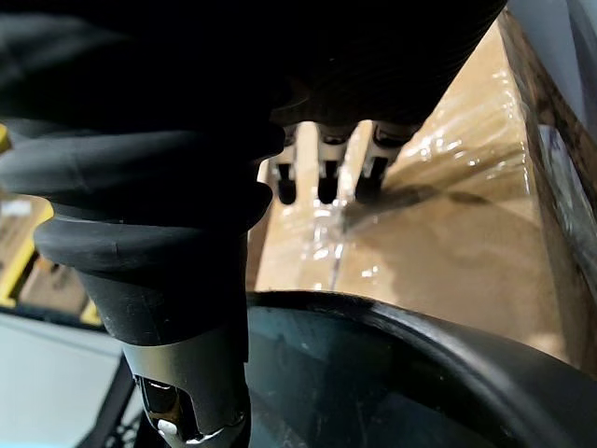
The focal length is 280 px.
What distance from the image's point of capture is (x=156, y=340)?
67 millimetres

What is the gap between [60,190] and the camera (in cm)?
5.0

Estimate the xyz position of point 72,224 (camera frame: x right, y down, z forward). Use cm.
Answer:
(-4.3, -0.2, 5.5)

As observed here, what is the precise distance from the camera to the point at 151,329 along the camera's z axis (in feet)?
0.22

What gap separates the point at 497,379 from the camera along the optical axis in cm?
6.3

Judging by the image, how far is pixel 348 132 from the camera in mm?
112

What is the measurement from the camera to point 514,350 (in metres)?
0.07

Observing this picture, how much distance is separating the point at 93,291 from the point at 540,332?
12.3cm

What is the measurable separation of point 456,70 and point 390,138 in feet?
0.11

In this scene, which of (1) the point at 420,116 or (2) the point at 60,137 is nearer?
(2) the point at 60,137

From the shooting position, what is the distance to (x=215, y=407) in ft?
0.27

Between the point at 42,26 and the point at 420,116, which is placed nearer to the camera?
the point at 42,26

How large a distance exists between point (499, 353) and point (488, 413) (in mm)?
14

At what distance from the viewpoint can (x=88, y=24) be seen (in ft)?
0.13

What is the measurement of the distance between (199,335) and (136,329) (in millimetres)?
14

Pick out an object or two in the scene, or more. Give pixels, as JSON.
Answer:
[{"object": "black housing", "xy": [400, 373]}]

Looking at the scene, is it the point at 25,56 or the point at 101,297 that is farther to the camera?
the point at 101,297

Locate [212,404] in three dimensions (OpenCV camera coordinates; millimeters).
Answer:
(-22, 49, 80)
